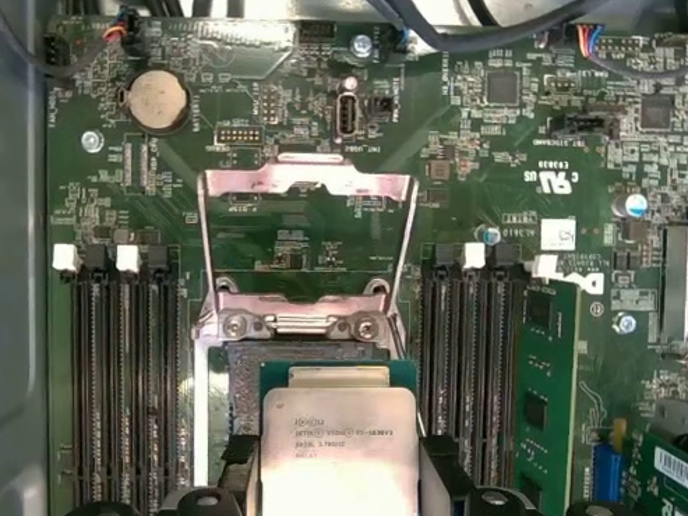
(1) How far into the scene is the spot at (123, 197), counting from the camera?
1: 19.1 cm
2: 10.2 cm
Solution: 1
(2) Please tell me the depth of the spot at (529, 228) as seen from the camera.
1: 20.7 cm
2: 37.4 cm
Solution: 1
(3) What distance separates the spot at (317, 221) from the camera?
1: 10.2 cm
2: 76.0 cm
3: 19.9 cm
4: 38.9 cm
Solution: 3
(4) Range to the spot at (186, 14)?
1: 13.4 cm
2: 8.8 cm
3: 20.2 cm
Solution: 3
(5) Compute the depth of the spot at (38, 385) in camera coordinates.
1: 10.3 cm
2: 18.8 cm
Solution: 2
